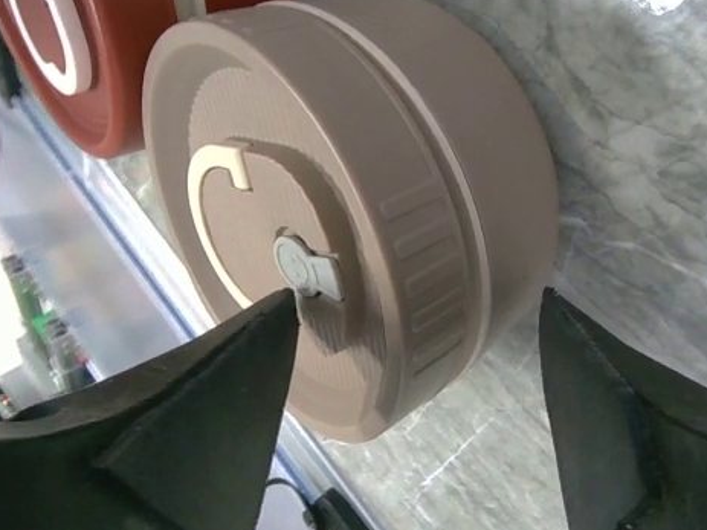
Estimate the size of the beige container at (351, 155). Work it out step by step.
Physical size: about 10.0 cm
Edge pixels: (236, 11), (476, 358)
Apparent size = sqrt((476 - 236)^2 + (358 - 11)^2) = 422 px
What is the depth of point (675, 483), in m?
0.064
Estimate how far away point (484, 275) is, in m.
0.138
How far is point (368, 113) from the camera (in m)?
0.126
